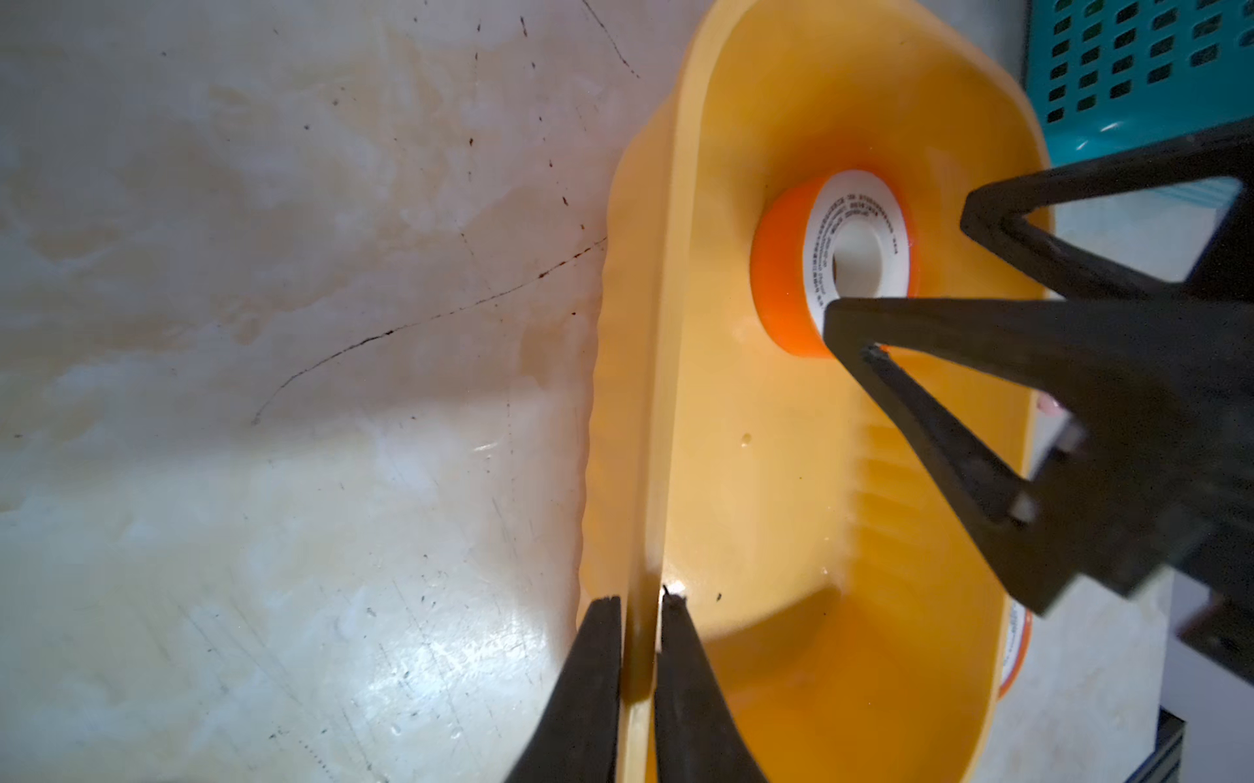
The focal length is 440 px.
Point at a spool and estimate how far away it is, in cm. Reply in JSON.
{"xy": [833, 235], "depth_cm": 16.4}
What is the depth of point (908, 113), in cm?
15.3
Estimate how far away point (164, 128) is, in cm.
10.1
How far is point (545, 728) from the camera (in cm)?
6.3
